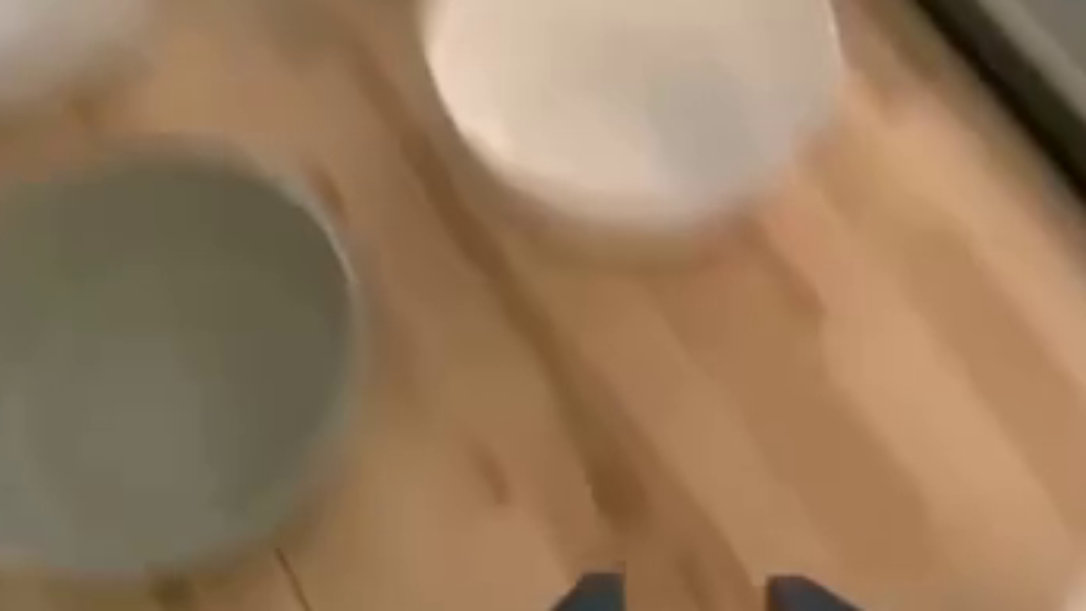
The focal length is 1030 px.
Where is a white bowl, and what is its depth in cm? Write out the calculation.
Pixel: (631, 20)
Edge pixels: (431, 67), (839, 45)
Apparent size = √((839 - 431)² + (67 - 45)²) = 409 px
True size ≈ 16.6 cm
Depth = focal length × true size / apparent size = 1030 × 16.6 / 409 = 41.8 cm
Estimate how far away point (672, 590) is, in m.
0.378
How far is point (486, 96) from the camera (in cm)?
43.0
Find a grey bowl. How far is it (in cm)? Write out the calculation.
Pixel: (118, 348)
Edge pixels: (118, 159), (118, 574)
Apparent size = 574 - 159 = 415 px
True size ≈ 14.6 cm
Depth = focal length × true size / apparent size = 1030 × 14.6 / 415 = 36.2 cm
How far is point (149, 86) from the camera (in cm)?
44.0
